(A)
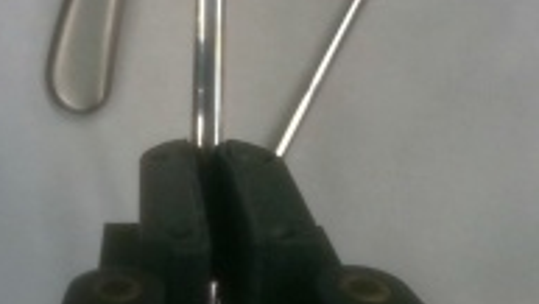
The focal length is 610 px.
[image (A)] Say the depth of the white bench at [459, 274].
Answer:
7.5 inches
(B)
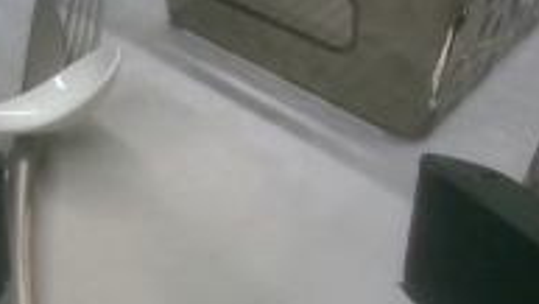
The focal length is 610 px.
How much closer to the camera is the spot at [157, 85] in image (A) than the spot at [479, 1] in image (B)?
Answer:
2.5 inches
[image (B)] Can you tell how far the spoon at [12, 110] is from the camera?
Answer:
9.4 inches
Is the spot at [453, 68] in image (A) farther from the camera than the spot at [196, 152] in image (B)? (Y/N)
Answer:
N
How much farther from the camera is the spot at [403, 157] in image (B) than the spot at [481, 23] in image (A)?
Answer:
2.7 inches
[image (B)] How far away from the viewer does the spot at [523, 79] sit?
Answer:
11.6 inches
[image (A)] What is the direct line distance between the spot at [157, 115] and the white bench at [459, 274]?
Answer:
3.9 inches
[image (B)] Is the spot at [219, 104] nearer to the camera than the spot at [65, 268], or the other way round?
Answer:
the spot at [65, 268]
